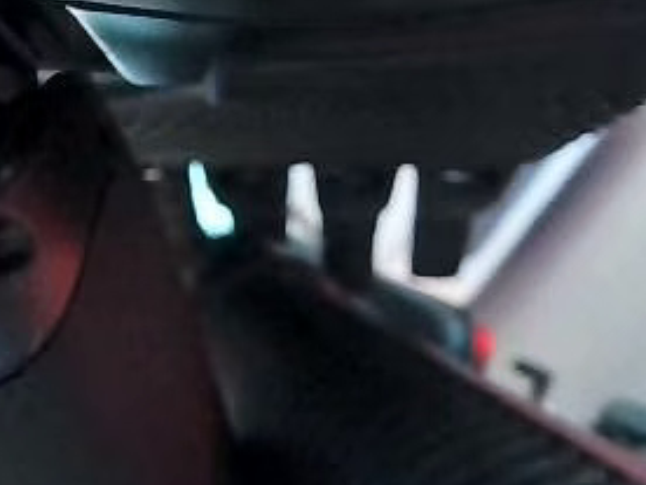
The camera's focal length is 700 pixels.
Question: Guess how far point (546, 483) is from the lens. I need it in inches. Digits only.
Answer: 2.4

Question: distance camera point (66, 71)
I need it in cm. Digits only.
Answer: 6.4

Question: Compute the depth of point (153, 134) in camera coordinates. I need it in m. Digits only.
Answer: 0.080

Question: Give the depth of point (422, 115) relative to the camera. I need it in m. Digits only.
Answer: 0.073

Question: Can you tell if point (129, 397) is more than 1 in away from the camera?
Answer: yes

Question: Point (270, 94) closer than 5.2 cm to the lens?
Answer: no

